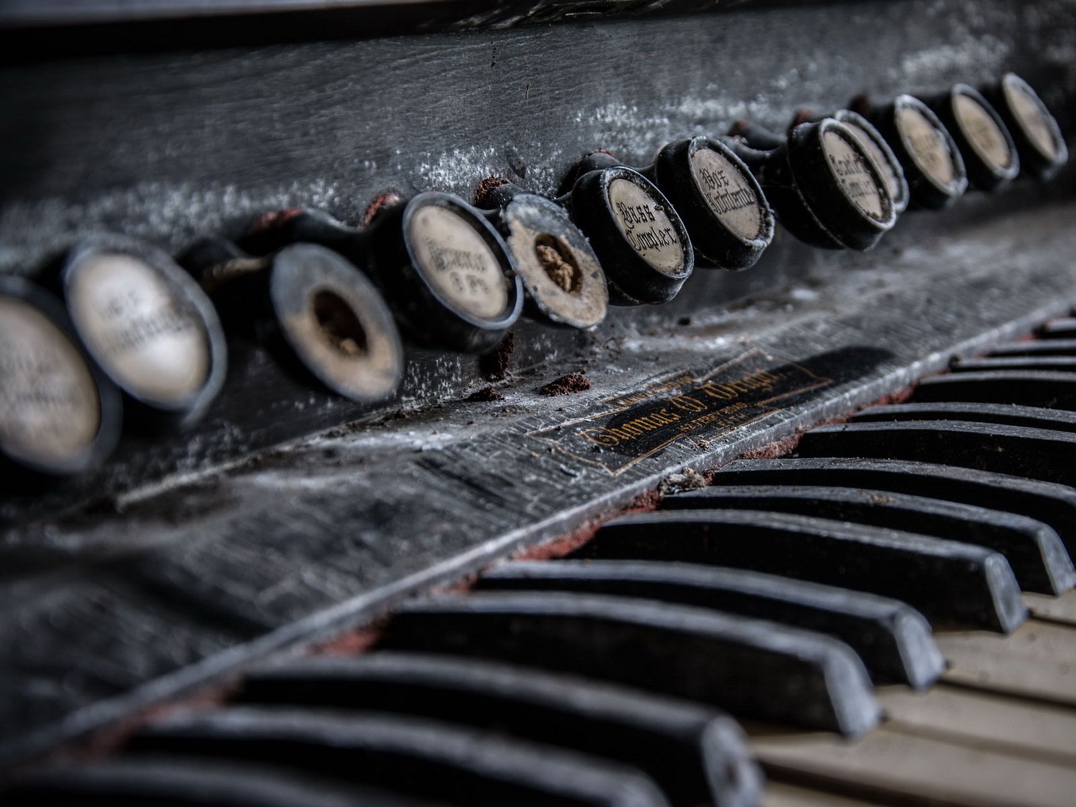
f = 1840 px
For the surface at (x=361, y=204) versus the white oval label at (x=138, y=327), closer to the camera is the white oval label at (x=138, y=327).
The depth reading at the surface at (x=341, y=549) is 11.9 inches.
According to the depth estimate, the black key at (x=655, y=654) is 10.9 inches from the camera.
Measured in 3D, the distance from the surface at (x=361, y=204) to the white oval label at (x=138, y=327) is 3.2 inches.
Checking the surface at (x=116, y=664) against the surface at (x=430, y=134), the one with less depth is the surface at (x=116, y=664).
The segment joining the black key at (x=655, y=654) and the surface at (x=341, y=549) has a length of 2.3 inches.
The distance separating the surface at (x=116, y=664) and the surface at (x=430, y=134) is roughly 5.9 inches.
